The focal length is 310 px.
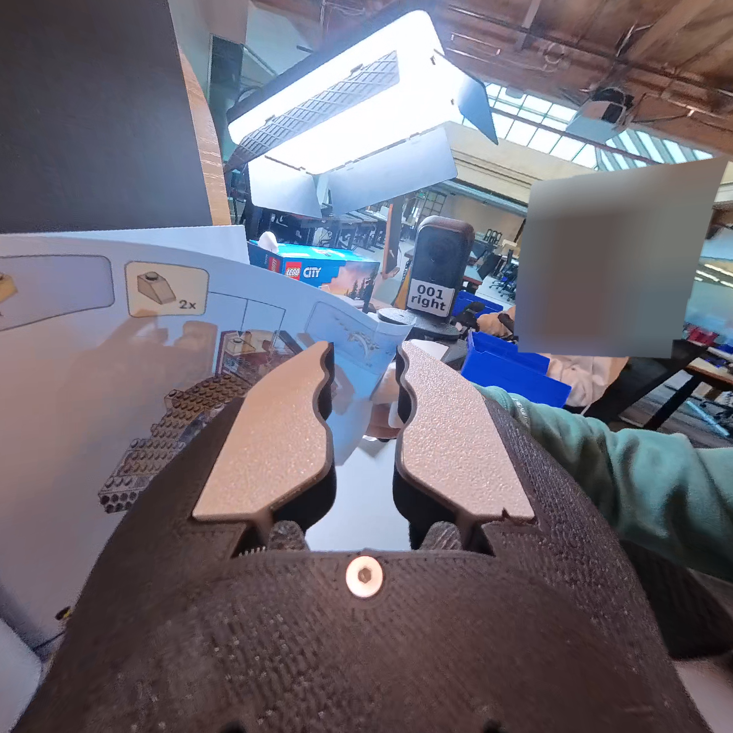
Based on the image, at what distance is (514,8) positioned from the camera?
353.6 centimetres

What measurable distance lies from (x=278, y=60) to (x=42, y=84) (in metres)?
6.741

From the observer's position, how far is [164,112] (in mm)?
143

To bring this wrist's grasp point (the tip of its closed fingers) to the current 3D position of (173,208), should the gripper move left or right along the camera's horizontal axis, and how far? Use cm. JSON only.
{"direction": "left", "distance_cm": 9.5}

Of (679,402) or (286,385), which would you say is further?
(679,402)

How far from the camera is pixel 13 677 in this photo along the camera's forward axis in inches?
3.42

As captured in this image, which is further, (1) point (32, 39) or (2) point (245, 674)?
(1) point (32, 39)

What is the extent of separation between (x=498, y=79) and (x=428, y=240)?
18.147 feet

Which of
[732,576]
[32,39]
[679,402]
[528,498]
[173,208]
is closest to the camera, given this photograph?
[528,498]

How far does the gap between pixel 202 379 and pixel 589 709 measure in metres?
0.145

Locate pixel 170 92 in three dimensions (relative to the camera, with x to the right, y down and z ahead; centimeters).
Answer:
(-9.3, -13.0, 14.6)

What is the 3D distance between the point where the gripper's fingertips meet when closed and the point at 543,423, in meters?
0.314

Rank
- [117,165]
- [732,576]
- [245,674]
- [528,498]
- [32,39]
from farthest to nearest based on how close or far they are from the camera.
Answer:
[732,576]
[117,165]
[32,39]
[528,498]
[245,674]

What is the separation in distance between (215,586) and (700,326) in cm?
738.1

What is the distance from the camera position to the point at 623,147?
15.647 feet

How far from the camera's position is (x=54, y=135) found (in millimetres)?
101

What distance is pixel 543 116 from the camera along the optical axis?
4.639 metres

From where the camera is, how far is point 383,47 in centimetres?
30.7

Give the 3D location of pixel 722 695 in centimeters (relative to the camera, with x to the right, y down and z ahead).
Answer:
(37.3, 34.4, 32.2)

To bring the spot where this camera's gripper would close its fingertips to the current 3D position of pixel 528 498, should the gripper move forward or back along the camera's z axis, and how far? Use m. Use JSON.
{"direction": "back", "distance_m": 0.078}

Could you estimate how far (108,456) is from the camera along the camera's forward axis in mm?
111

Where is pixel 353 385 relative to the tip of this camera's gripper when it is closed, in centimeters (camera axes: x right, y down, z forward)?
(-0.6, 1.9, 1.5)

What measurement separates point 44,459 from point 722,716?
0.589 metres

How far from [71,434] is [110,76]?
0.442ft

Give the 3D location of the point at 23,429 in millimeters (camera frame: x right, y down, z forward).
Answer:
(-98, 18, 88)

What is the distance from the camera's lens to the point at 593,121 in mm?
3527

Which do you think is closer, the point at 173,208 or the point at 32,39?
the point at 32,39
